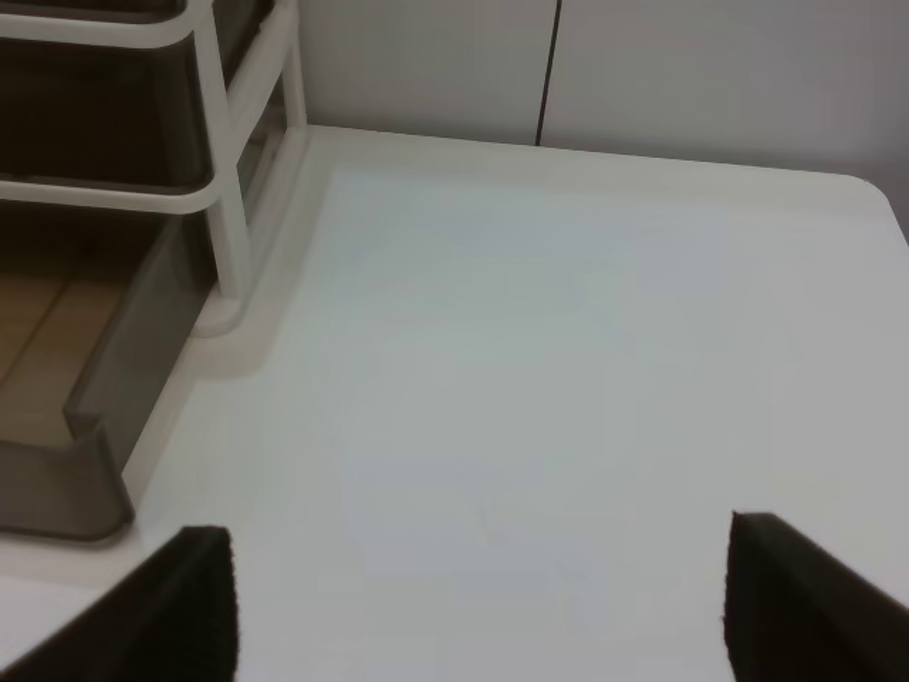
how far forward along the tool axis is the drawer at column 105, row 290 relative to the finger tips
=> 379 mm.
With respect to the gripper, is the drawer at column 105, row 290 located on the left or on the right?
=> Left.
